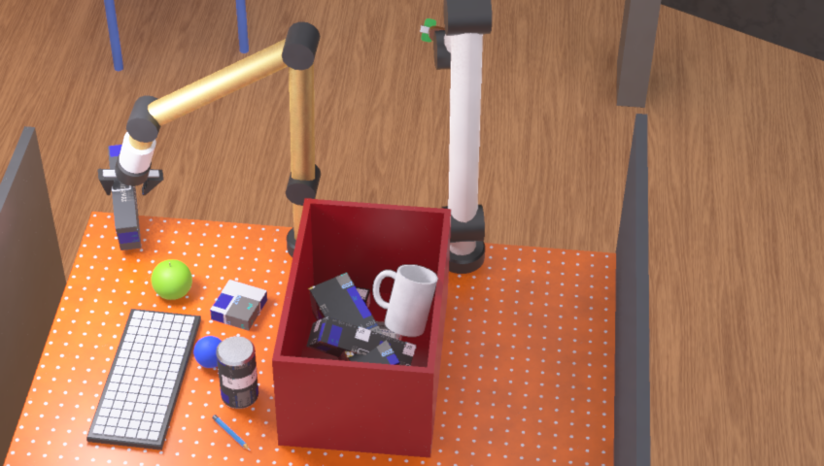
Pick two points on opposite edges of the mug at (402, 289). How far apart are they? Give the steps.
True size ≈ 11.6 cm
Opposite edges: (392, 331), (409, 265)
Apparent size = √((409 − 392)² + (331 − 265)²) = 68 px
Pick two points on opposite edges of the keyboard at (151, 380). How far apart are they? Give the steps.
True size ≈ 13.1 cm
Opposite edges: (111, 368), (180, 389)
Apparent size = √((180 − 111)² + (389 − 368)²) = 72 px
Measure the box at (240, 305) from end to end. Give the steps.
True size ≈ 8.2 cm
Opposite edges: (217, 298), (259, 311)
Apparent size = √((259 − 217)² + (311 − 298)²) = 44 px
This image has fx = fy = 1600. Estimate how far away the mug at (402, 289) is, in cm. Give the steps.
Depth = focal length × true size / apparent size = 1600 × 11.6 / 68 = 272.9 cm
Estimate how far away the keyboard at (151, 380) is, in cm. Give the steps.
Depth = focal length × true size / apparent size = 1600 × 13.1 / 72 = 291.1 cm
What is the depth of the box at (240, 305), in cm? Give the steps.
Depth = focal length × true size / apparent size = 1600 × 8.2 / 44 = 298.2 cm
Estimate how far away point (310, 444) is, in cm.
269.7
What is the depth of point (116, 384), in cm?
277.5
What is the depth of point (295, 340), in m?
2.752
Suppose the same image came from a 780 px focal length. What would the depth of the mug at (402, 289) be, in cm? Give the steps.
Depth = focal length × true size / apparent size = 780 × 11.6 / 68 = 133.1 cm
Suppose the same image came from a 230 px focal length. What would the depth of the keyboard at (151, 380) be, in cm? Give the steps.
Depth = focal length × true size / apparent size = 230 × 13.1 / 72 = 41.8 cm
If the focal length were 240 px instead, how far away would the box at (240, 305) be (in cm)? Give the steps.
Depth = focal length × true size / apparent size = 240 × 8.2 / 44 = 44.7 cm
